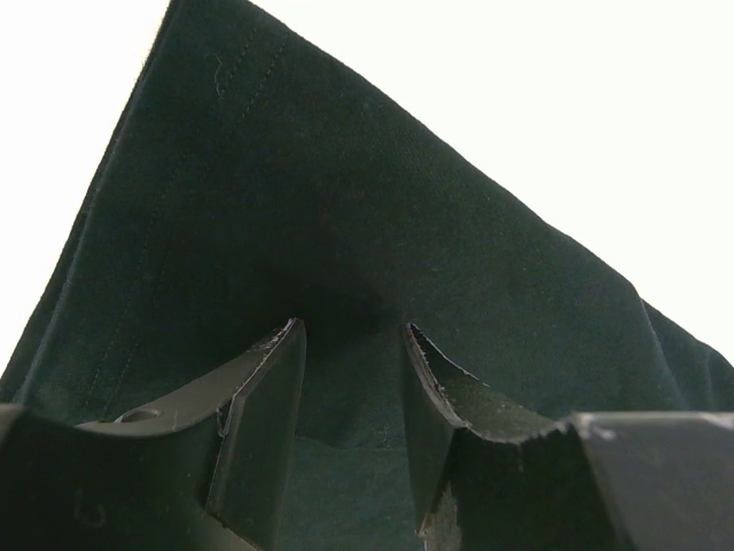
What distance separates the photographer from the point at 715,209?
0.650 ft

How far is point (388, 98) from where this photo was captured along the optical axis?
0.402 feet

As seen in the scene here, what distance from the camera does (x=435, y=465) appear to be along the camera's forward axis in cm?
7.6

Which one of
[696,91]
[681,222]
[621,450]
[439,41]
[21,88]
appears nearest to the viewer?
[621,450]

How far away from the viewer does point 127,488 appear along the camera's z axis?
50 millimetres

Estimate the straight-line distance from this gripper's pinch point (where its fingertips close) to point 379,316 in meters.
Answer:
0.011

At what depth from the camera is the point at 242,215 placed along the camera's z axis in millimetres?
122

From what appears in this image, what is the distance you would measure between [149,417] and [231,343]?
0.066 meters

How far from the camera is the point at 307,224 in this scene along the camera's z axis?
0.129m

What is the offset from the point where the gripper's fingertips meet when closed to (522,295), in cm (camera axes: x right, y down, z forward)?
(6.4, -1.2, 1.8)

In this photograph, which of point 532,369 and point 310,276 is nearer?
point 310,276

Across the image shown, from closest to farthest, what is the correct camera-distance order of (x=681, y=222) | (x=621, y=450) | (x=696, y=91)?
(x=621, y=450)
(x=696, y=91)
(x=681, y=222)

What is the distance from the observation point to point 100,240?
114mm

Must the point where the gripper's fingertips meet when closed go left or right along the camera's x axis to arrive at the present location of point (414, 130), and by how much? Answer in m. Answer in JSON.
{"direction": "right", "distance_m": 0.019}

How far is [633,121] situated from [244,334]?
6.05 inches

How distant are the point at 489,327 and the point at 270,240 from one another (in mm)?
89

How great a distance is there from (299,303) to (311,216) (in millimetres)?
28

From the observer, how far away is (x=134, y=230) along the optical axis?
0.115 meters

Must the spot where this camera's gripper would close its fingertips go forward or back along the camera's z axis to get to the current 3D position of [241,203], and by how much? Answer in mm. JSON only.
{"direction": "back", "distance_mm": 28}

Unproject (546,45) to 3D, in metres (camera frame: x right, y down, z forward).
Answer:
(0.055, -0.071, 0.135)

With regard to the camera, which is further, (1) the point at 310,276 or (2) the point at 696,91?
(2) the point at 696,91

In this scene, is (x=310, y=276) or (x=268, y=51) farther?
(x=310, y=276)

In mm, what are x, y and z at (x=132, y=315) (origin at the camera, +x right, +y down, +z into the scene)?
(-63, 9, 123)

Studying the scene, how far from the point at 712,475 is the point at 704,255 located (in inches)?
9.00

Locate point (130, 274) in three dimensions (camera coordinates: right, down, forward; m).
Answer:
(-0.062, -0.002, 0.119)

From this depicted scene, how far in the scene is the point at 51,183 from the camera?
4.25 inches

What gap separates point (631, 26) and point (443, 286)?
10.2cm
